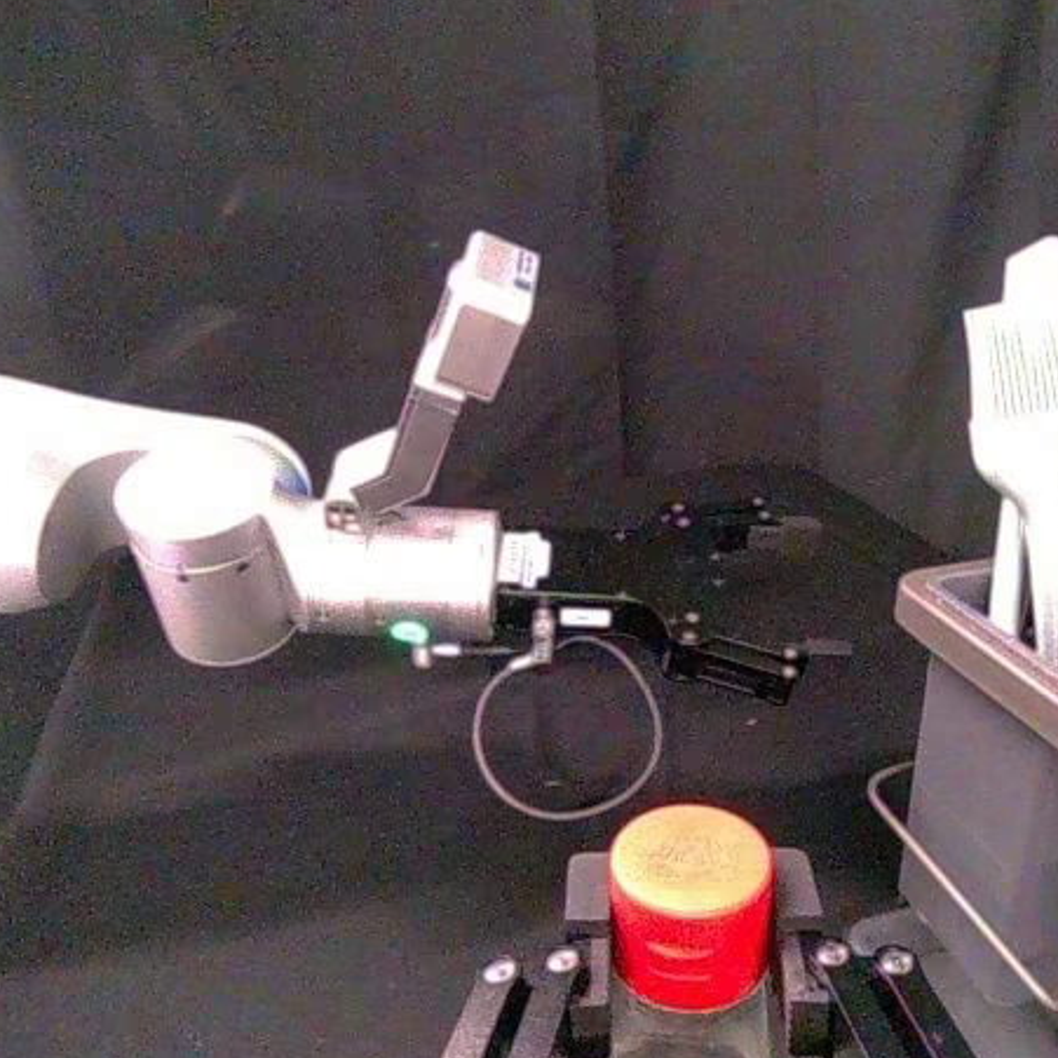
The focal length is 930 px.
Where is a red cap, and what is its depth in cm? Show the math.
Location: (690, 866)
Edge pixels: (692, 805), (692, 1009)
Apparent span = 1009 - 805 = 204 px
True span ≈ 3.0 cm
Depth = focal length * true span / apparent span = 930 * 3.0 / 204 = 13.7 cm
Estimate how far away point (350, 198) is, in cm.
69.9
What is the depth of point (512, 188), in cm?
71.4
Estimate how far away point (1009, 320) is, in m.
0.25
